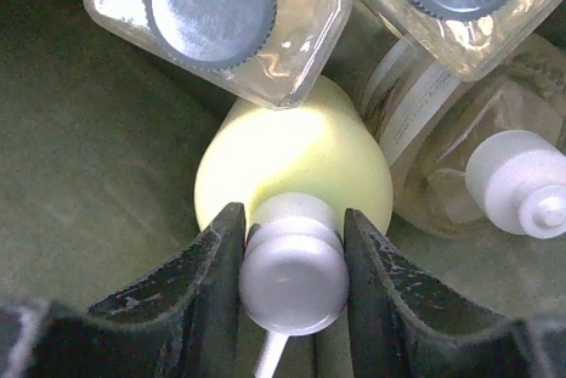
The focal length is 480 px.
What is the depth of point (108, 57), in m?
0.243
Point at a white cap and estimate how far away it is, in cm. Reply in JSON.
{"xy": [520, 180], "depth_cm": 13.9}
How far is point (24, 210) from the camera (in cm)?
13.8
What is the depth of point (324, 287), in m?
0.117
